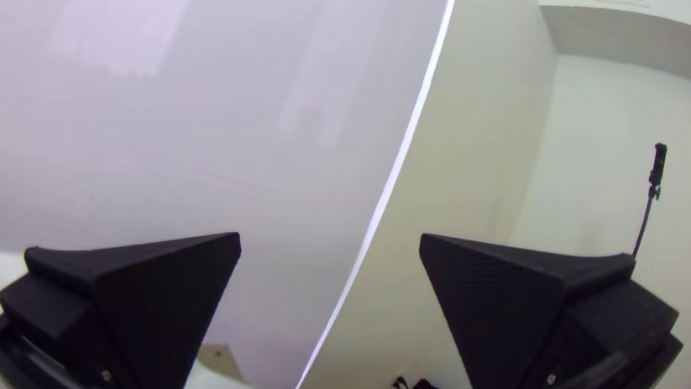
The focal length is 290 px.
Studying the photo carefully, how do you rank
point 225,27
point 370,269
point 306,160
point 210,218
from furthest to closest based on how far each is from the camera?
point 370,269 → point 306,160 → point 210,218 → point 225,27

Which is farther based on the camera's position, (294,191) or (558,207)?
(558,207)

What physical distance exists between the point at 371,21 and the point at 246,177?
355 millimetres

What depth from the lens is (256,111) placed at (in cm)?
39.8

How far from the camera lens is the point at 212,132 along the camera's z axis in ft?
1.212

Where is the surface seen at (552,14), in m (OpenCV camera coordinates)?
(0.947, -0.766, 0.848)

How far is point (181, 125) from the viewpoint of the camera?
1.116 feet

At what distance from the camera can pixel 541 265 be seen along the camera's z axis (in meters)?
0.052

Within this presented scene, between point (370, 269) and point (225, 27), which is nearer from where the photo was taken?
point (225, 27)

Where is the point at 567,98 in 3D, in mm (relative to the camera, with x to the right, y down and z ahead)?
(1117, -440, 1063)

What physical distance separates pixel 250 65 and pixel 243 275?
0.350 metres

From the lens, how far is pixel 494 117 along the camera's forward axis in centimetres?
79.2

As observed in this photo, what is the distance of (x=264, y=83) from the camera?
39.1cm

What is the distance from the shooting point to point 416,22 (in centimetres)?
51.6

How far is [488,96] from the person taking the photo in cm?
73.9

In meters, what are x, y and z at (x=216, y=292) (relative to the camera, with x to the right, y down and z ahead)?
(-0.041, 0.033, 0.083)

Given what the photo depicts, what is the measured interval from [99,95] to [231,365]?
40.0cm

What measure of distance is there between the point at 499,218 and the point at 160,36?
3.901 ft

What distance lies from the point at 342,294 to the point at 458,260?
0.595 meters

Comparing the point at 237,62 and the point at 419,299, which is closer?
the point at 237,62

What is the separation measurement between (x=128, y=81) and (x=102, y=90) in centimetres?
3.9

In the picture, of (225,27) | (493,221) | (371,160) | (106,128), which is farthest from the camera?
(493,221)

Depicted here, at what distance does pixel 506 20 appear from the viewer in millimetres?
717
